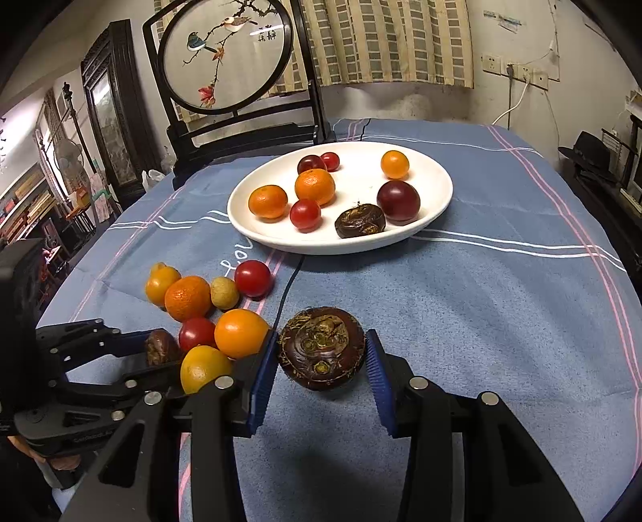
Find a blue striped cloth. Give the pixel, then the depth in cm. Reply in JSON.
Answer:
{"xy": [502, 301], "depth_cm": 15.3}

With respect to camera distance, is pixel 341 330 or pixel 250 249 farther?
pixel 250 249

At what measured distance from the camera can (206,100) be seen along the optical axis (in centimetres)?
37.8

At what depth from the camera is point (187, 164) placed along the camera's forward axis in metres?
0.492

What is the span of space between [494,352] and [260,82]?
0.521m

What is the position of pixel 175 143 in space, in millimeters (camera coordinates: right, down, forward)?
(-344, -304, 447)

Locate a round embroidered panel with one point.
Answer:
(227,56)

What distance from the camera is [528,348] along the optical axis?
122mm

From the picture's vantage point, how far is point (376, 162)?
1.074 feet

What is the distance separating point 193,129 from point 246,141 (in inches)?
43.19

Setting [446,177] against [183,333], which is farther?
[446,177]

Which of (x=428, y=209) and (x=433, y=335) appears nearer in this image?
(x=433, y=335)

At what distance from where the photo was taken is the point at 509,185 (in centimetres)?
26.1

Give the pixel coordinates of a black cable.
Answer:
[291,281]

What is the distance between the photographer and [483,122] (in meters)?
0.755

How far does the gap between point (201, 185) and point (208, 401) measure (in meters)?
0.465

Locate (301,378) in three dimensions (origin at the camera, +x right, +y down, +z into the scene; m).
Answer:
(-0.010, 0.047, 0.103)

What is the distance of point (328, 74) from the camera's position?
73.6 cm

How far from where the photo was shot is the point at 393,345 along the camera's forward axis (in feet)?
0.500

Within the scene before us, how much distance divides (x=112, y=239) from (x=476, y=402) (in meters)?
0.570
